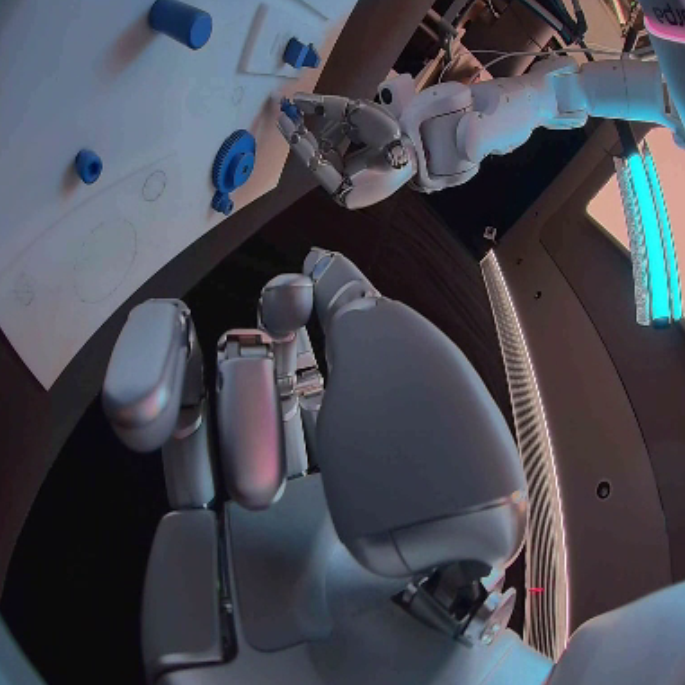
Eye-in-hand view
1. The surface at column 371, row 76 — depth? (Unit: cm) Round it.
Roughly 42 centimeters from the viewpoint.
2. What distance is the surface at column 209, row 106 from the camera at? (Unit: cm) Round it.
It's 14 centimeters away.
3. For the surface at column 506, row 374 and the surface at column 151, row 159, which is farther from the camera?
The surface at column 506, row 374, by depth.
